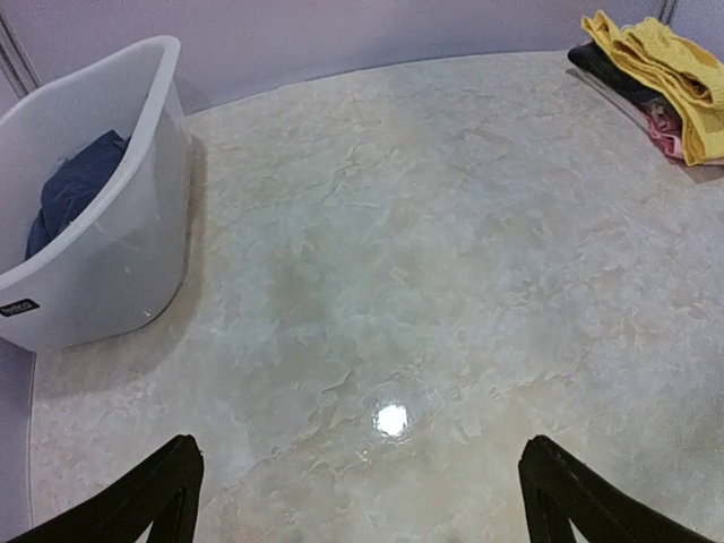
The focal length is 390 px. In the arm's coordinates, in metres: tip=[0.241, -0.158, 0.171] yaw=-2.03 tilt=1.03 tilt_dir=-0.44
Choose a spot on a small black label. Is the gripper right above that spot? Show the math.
Small black label: pixel (24, 306)
Where the gripper would land: (372, 483)
Offset right in the picture ≈ -0.260 m
Offset up in the picture ≈ 0.087 m
Picture right, in the arm's axes = (cos(yaw), sin(yaw)) = (cos(-2.03), sin(-2.03)) = (-0.443, -0.896)
Picture up, in the arm's axes = (-sin(yaw), cos(yaw)) = (0.896, -0.443)
Move = offset right · picture right + offset up · picture up = -0.260 · (-0.443, -0.896) + 0.087 · (0.896, -0.443) = (0.193, 0.194) m
New position = tip + move = (0.241, -0.158) + (0.193, 0.194) = (0.434, 0.036) m
Distance to move = √(0.193² + 0.194²) = 0.274 m
Lined up (within 0.02 m)? 0.274 ≥ 0.02, so no
